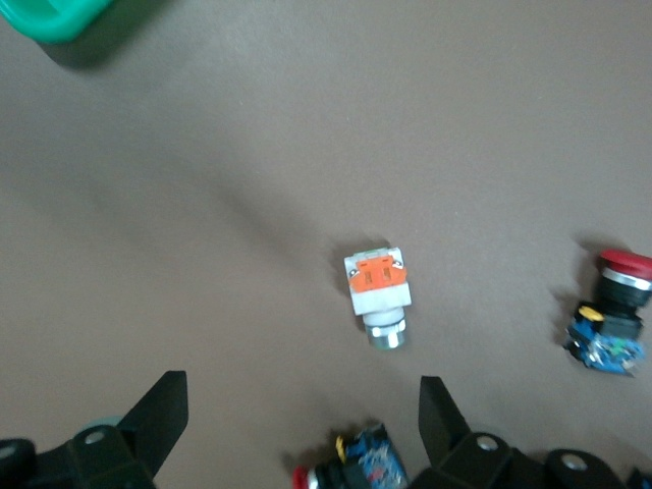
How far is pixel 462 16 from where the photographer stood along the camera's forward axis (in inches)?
9.73

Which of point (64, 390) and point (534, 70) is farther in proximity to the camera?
point (64, 390)

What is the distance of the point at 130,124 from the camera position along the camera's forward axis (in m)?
0.261

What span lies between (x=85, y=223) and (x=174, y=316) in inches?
3.52

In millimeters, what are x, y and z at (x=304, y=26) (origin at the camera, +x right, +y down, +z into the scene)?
(-16, -141, 250)

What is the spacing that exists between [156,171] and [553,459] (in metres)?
0.264

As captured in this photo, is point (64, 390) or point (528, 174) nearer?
point (528, 174)

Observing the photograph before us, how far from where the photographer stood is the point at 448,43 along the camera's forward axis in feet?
0.820

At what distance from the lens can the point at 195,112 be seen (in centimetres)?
26.0

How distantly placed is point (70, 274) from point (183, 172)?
112 millimetres

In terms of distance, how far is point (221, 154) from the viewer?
0.264m

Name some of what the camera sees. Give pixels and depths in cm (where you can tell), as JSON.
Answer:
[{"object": "green tray", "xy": [46, 15]}, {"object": "orange block", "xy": [380, 290], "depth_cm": 24.7}]

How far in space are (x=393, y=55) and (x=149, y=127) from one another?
0.549 ft

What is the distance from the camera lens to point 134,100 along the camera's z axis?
0.848ft

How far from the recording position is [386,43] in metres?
0.251

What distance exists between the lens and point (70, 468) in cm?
9.6

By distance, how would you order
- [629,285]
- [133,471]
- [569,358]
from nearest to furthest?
[133,471] < [629,285] < [569,358]

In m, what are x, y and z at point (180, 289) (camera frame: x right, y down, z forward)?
(-0.106, 0.029, 0.281)
